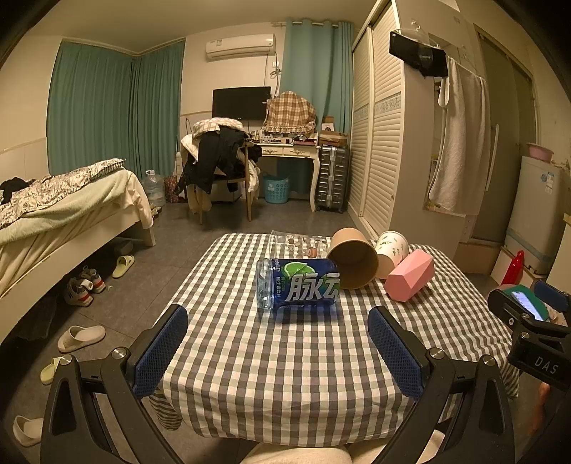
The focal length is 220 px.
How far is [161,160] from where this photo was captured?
281.8 cm

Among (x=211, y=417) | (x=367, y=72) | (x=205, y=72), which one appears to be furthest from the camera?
(x=205, y=72)

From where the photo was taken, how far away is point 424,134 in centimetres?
91.3

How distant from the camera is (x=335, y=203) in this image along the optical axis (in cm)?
231.2

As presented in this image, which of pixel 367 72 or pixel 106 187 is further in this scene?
pixel 367 72

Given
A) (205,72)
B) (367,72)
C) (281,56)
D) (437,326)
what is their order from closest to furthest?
(437,326)
(367,72)
(281,56)
(205,72)

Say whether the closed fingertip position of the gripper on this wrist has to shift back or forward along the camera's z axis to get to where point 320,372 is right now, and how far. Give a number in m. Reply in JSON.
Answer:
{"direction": "forward", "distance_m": 0.079}

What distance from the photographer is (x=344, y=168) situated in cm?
213.7

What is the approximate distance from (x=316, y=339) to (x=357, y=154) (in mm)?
2231

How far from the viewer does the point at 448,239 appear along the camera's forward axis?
1.158 metres

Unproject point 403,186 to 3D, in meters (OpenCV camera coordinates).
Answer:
(0.711, -0.326, 1.070)

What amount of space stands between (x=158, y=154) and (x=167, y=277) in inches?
98.77

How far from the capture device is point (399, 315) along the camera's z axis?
11.09 inches

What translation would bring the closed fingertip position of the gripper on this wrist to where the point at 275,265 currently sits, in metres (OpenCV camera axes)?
(-0.003, -0.007, 0.155)

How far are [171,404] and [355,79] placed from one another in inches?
113.18

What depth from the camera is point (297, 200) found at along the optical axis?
269.6cm

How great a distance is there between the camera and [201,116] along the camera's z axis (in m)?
2.445

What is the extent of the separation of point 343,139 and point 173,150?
2.304 meters

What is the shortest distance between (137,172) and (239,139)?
2.488m

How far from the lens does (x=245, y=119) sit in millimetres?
2358

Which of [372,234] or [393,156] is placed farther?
[372,234]

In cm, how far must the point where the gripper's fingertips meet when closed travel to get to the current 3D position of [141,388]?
9.1

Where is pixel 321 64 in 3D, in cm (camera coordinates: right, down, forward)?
(52.5, -217.4, 196.2)

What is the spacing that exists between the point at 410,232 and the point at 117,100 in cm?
391.4

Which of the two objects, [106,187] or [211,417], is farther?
[106,187]

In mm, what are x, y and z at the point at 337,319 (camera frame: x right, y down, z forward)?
(83, 105, 286)

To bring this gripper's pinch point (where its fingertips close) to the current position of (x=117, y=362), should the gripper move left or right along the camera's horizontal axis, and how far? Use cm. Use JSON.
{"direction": "left", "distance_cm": 5.9}
